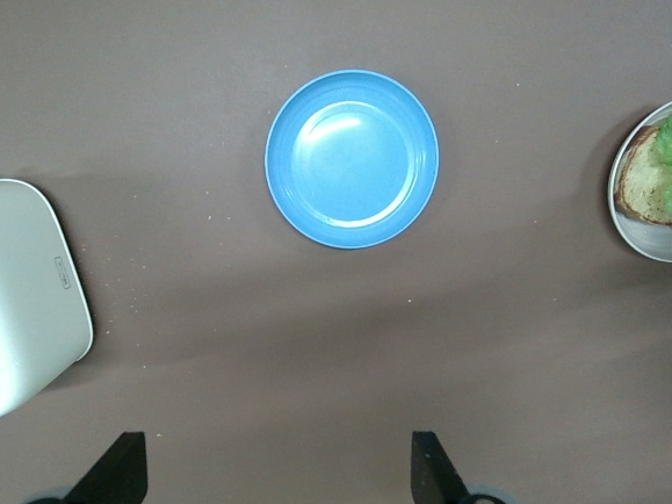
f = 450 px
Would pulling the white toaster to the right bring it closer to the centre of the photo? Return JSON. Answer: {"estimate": "yes"}
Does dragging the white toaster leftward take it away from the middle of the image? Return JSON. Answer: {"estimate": "yes"}
